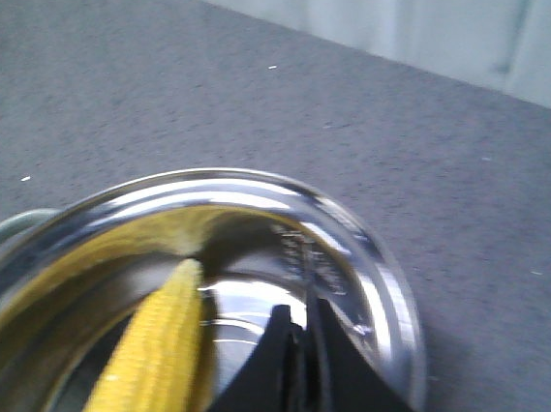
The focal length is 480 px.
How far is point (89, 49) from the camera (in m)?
0.651
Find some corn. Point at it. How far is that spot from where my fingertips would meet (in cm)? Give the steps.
Where the fingertips would meet: pixel (305, 339), depth ≈ 11.7 cm
Corn: pixel (136, 408), depth ≈ 23.1 cm
Forward = object depth − fingertip depth = 23.1 − 11.7 = 11.4 cm
Right of the fingertips ≈ -7.9 cm
Down from the fingertips ≈ 6.4 cm
Distance = √(forward² + right² + down²) = √(11.4² + (-7.9)² + 6.4²) = 15.3 cm
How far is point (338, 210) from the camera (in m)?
0.250
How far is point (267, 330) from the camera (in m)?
0.098
